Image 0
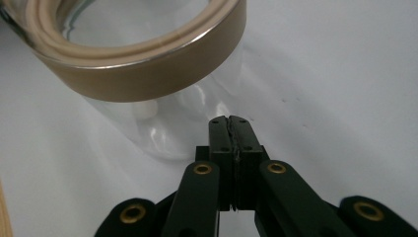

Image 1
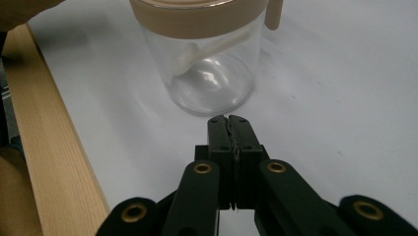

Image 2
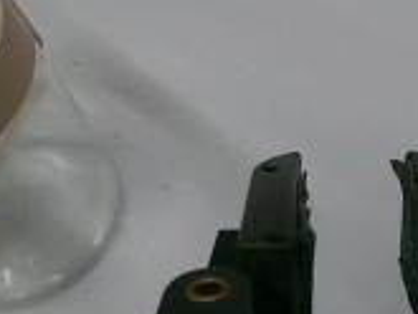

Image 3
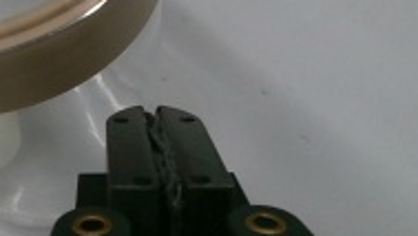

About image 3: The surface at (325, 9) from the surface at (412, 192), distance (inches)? 3.2 inches
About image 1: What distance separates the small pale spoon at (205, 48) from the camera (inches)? 4.5 inches
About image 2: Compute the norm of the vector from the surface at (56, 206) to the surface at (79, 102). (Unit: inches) 2.1 inches
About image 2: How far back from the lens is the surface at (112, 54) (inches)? 10.7 inches
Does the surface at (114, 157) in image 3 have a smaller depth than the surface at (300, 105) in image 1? yes
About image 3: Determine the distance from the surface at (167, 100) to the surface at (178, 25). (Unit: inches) 1.5 inches
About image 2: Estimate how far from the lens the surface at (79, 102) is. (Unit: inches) 10.3 inches
